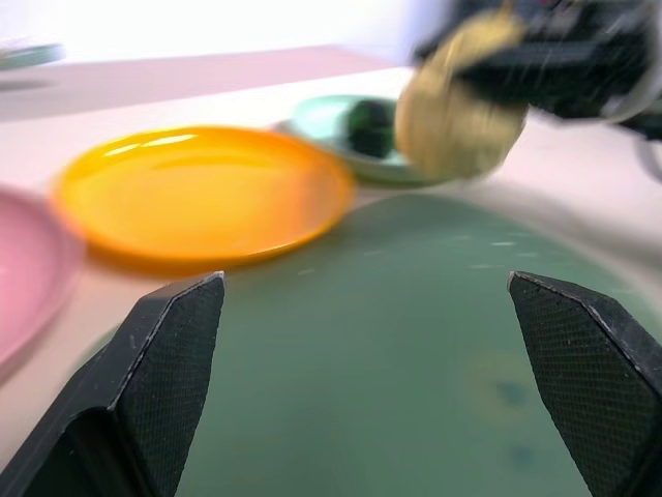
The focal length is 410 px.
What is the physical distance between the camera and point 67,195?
0.840 ft

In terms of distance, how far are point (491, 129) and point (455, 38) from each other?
1.85 inches

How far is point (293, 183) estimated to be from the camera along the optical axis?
0.329 metres

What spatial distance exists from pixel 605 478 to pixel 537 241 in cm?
26.1

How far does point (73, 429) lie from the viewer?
0.053 metres

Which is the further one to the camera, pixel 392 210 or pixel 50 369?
pixel 392 210

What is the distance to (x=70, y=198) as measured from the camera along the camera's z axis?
256 mm

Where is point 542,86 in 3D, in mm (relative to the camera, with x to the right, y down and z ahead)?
(97, -75, 185)

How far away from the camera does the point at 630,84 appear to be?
0.604 feet

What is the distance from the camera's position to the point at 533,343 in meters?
0.091

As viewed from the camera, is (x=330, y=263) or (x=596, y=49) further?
(x=330, y=263)

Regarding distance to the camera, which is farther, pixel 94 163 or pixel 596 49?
pixel 94 163

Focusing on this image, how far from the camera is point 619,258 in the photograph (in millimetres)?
297

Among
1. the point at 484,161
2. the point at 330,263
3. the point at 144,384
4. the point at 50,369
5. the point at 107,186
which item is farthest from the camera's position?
the point at 107,186

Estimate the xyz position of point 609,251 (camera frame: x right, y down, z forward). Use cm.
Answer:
(20.9, 0.1, 30.4)

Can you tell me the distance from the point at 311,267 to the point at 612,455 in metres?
0.190

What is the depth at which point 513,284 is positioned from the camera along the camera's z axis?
10.1 cm

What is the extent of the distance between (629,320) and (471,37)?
6.54 inches

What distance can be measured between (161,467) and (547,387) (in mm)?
75

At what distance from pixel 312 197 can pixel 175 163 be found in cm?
12.2

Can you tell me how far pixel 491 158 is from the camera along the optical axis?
0.212m

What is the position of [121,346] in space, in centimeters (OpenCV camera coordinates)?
(-3.3, 1.5, 6.3)

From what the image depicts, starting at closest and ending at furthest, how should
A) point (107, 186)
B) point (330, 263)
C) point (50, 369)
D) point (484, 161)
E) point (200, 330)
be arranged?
point (200, 330), point (50, 369), point (484, 161), point (330, 263), point (107, 186)
